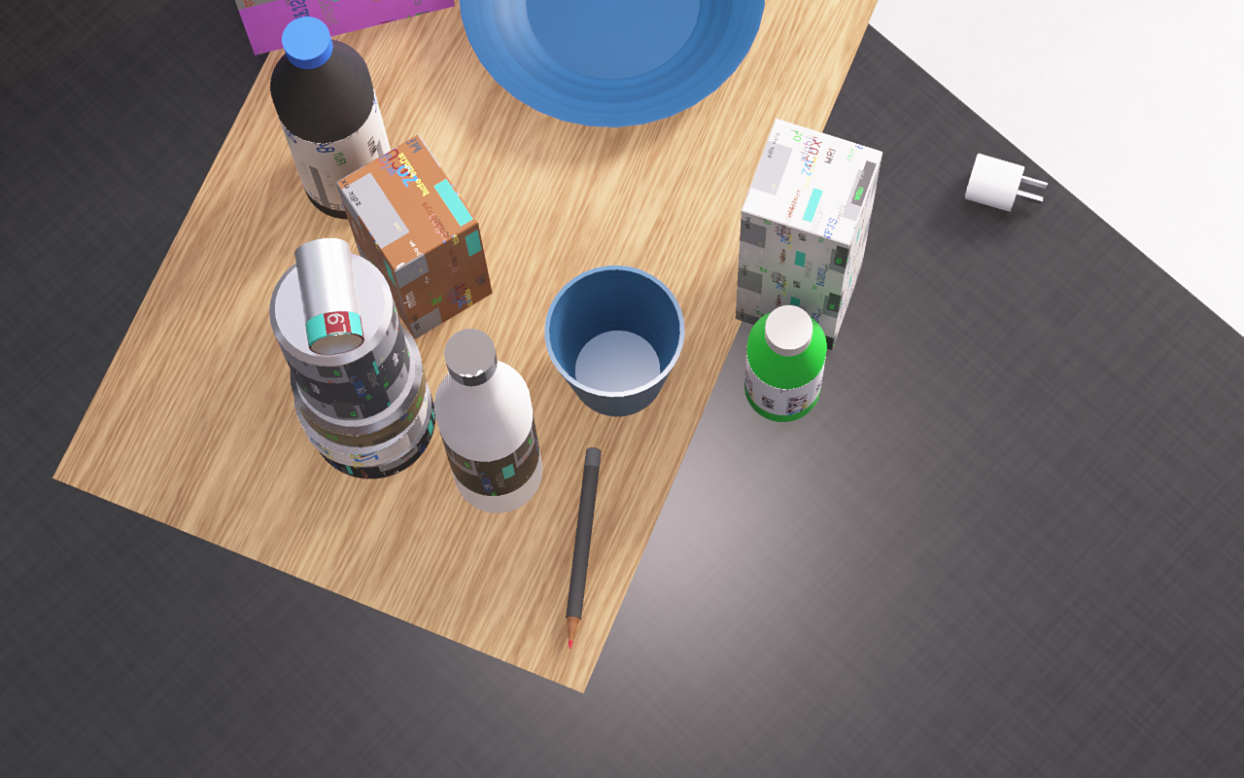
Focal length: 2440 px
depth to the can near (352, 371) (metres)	1.46
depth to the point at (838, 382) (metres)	1.66
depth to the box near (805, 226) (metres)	1.50
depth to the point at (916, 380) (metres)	1.66
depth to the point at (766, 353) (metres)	1.57
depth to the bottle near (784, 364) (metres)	1.57
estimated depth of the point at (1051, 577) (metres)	1.61
